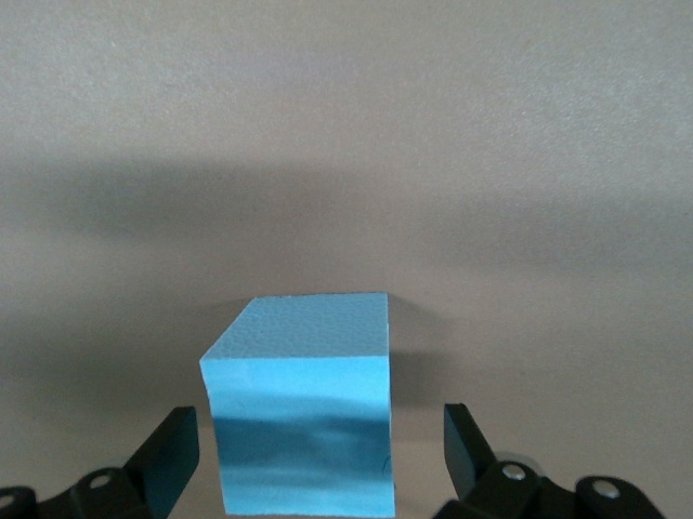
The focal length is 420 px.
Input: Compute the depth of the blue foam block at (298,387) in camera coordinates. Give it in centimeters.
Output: 12.7
